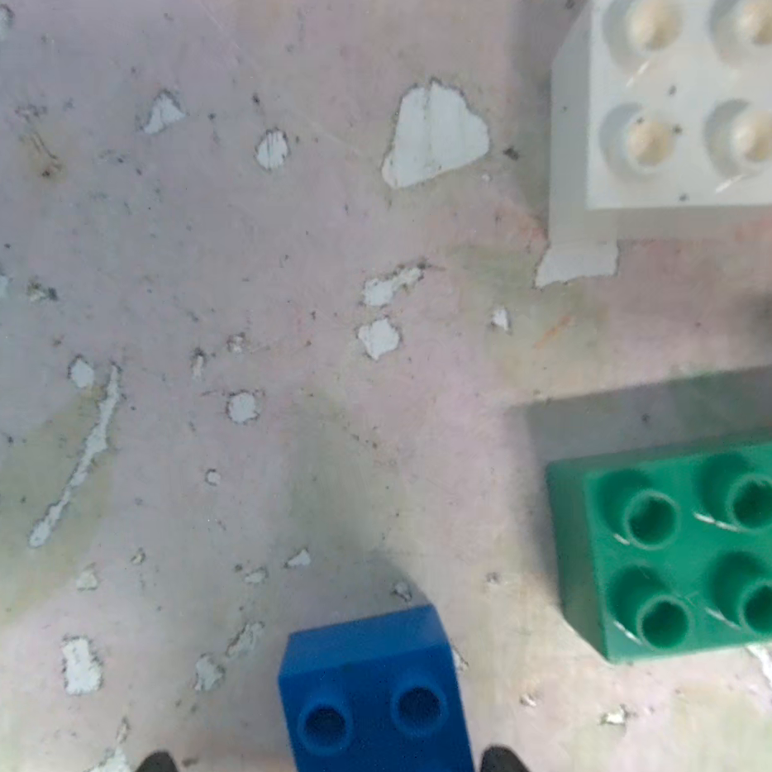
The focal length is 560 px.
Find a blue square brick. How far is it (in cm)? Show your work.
Position in the image: (373, 727)
Opposite edges: (290, 745), (463, 711)
Apparent size = √((463 − 290)² + (745 − 711)²) = 176 px
Actual size ≈ 2.9 cm
Depth = focal length × actual size / apparent size = 560 × 2.9 / 176 = 9.2 cm
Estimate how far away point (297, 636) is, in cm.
11.4
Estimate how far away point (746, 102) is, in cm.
8.5
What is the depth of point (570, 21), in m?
0.10
